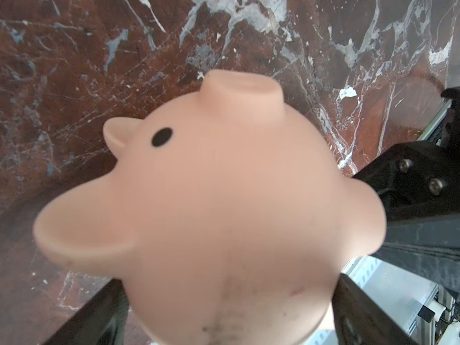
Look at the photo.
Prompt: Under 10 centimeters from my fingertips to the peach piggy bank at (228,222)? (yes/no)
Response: yes

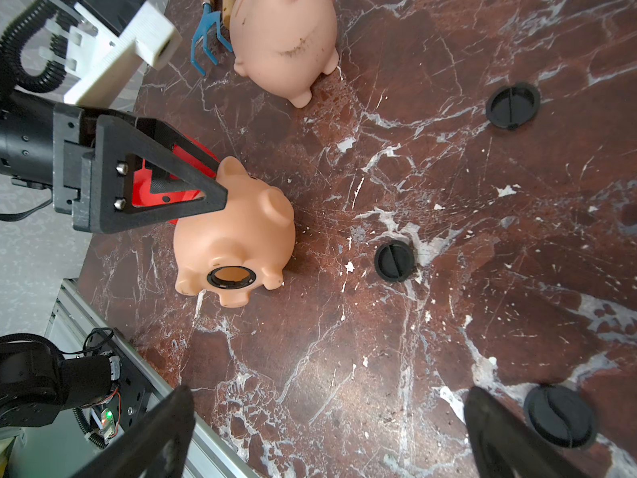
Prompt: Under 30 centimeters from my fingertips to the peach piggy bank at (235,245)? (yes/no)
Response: yes

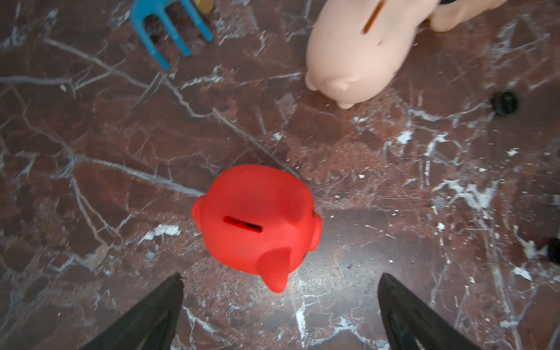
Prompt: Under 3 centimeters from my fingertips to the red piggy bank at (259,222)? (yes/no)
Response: no

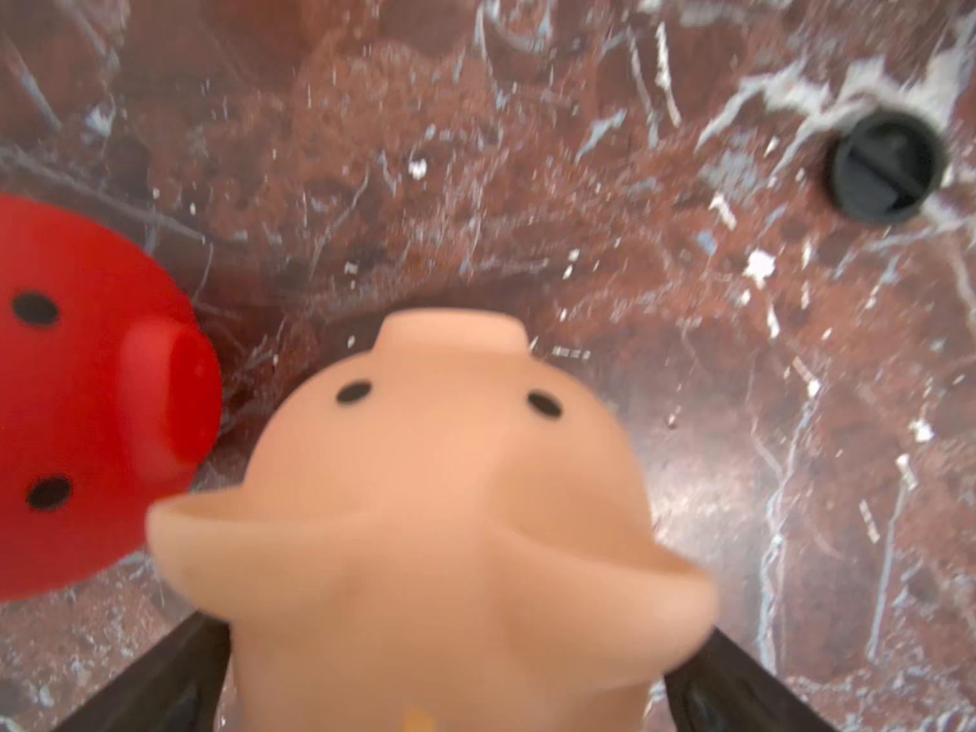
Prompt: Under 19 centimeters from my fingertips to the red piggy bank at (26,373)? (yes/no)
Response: yes

